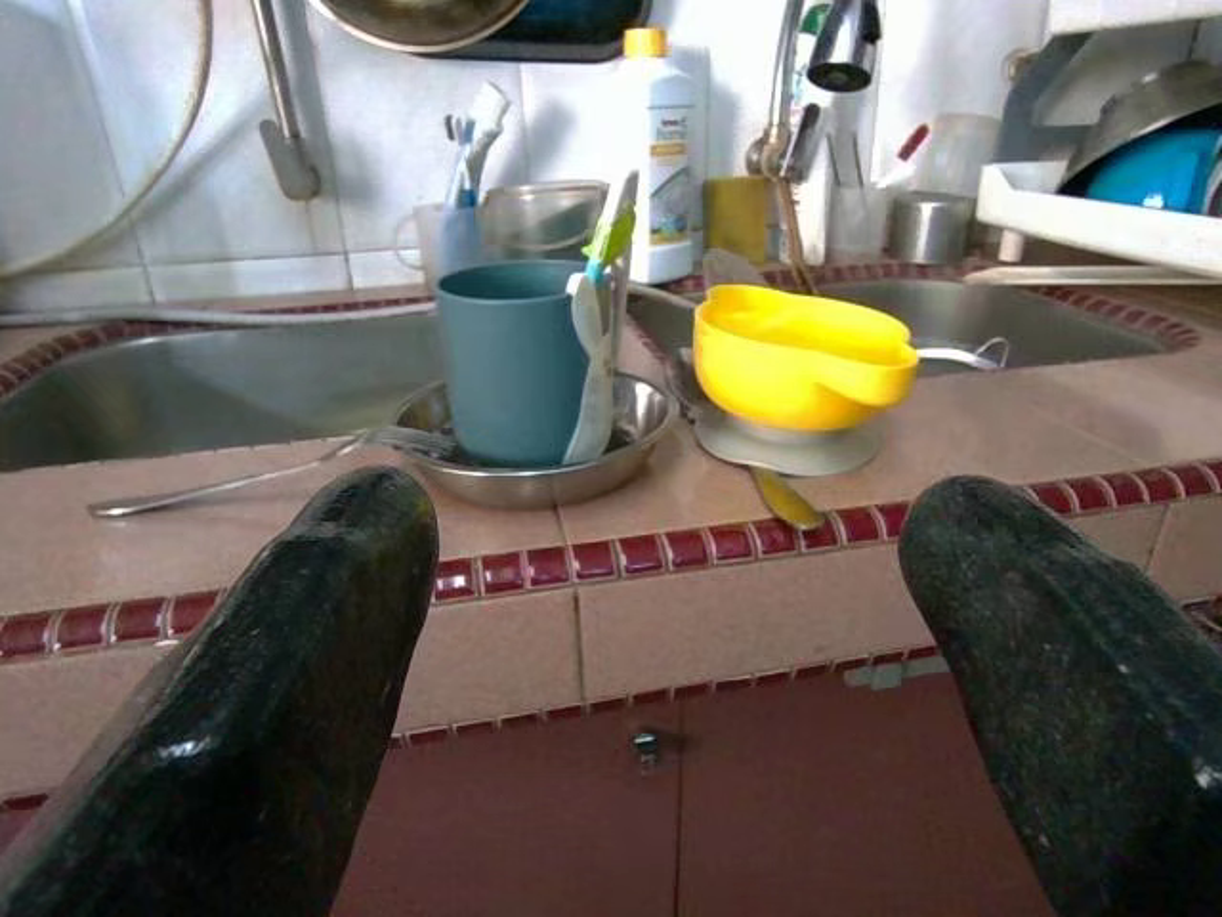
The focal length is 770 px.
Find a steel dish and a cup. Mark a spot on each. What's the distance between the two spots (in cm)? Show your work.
Steel dish: pixel (646, 411), depth ≈ 39.9 cm
Cup: pixel (516, 362), depth ≈ 32.5 cm
Difference across the image ≈ 6.1 cm
Depth difference = 39.9 - 32.5 = 7.4 cm
Straight-line distance = √(difference across the image² + depth difference²) = √(6.1² + 7.4²) = 9.6 cm
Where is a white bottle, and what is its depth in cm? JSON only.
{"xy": [655, 90], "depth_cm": 68.1}
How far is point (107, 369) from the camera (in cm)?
65.6
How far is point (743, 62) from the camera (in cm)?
78.1
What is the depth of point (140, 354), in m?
0.674
